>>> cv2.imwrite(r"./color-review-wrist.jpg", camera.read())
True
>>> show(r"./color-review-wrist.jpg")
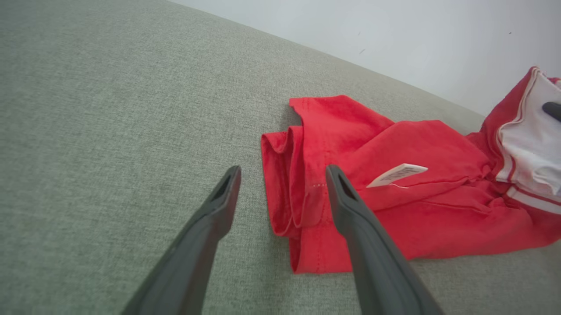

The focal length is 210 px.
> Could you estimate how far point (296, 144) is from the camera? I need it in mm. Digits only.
156
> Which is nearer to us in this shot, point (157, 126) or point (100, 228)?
point (100, 228)
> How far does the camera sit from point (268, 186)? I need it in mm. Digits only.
144
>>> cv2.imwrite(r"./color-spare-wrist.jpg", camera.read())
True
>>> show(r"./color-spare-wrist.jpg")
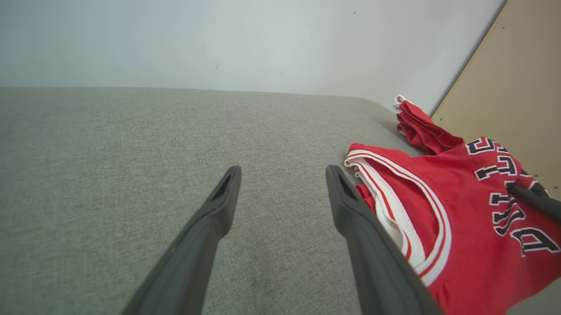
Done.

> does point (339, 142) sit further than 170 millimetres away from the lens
yes
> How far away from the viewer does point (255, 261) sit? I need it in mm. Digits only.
141
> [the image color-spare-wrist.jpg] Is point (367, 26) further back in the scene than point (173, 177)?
yes
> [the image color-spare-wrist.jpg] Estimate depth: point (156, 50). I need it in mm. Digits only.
390
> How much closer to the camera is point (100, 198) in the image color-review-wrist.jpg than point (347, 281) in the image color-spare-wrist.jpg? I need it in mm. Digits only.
42
